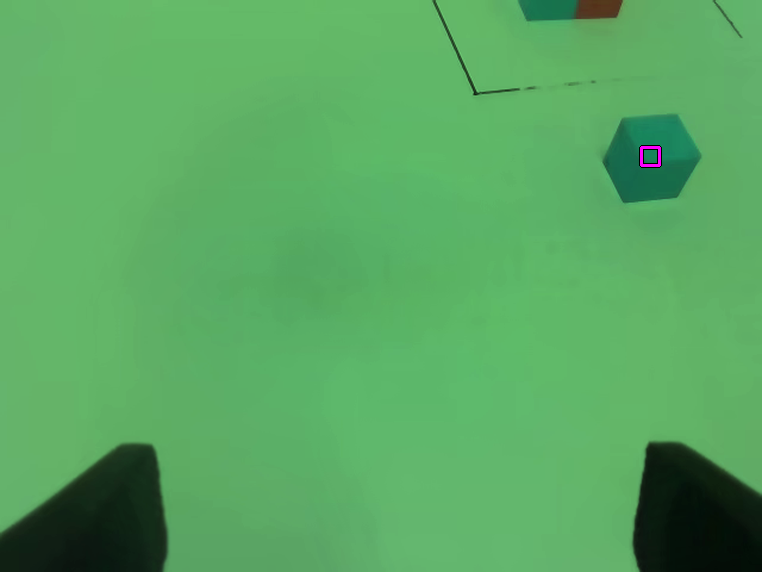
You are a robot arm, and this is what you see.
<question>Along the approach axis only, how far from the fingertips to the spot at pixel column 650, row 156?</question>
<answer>33.7 centimetres</answer>
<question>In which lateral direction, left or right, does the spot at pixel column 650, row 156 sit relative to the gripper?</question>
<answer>right</answer>
